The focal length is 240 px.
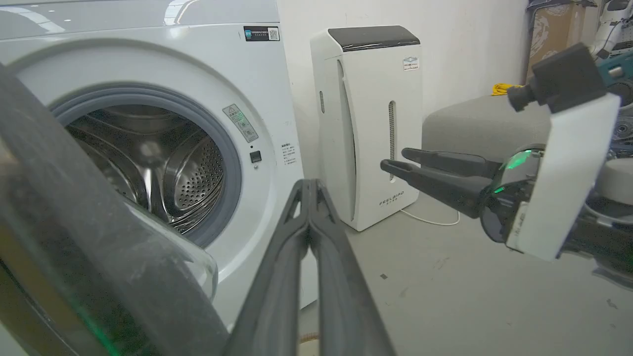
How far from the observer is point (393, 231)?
97.3 cm

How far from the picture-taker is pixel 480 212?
0.521 feet

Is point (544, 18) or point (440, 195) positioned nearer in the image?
point (440, 195)

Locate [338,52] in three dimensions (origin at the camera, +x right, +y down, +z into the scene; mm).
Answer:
(75, -368, 726)

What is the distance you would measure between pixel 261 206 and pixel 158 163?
16.54 inches

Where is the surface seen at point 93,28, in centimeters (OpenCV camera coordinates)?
(-30.9, -20.3, 31.8)

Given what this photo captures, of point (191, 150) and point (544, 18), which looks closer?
point (191, 150)

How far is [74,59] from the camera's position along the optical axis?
1.050 feet

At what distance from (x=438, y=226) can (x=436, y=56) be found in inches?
40.23

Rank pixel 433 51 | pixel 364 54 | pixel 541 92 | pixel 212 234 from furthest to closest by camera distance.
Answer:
pixel 433 51 > pixel 364 54 > pixel 212 234 > pixel 541 92

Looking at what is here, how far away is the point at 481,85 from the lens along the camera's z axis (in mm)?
1706

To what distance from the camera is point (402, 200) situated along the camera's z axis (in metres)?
1.059

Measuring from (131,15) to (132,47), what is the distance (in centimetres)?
4.6

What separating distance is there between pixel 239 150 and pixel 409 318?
24.04 inches

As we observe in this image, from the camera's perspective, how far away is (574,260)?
726mm

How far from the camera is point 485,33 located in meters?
1.569

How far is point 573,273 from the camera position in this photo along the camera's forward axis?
68.7cm

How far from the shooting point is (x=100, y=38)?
32.3 centimetres

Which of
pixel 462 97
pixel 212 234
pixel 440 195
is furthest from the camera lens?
pixel 462 97

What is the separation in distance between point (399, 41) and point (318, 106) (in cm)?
35.7

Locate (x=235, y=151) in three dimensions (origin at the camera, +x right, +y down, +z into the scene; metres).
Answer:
(-0.154, -0.043, 0.474)

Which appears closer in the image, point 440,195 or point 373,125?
point 440,195

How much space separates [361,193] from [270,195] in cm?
46.6
